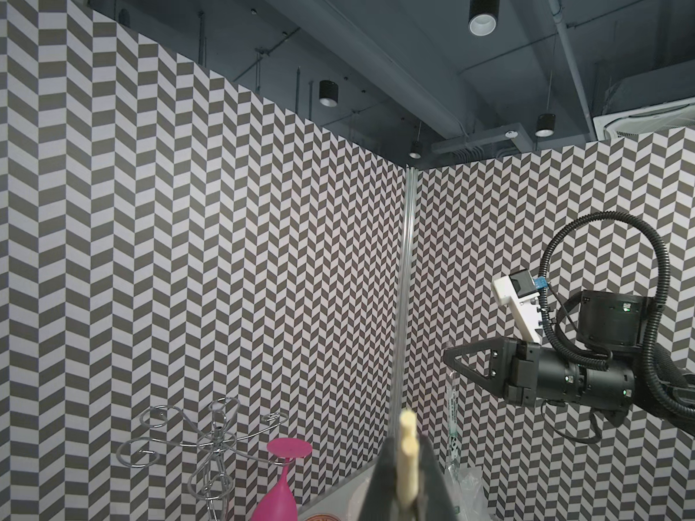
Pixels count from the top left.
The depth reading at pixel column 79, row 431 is 503 mm.
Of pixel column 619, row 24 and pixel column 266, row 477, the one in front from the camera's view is pixel column 266, row 477.
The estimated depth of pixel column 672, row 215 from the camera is 489 mm.
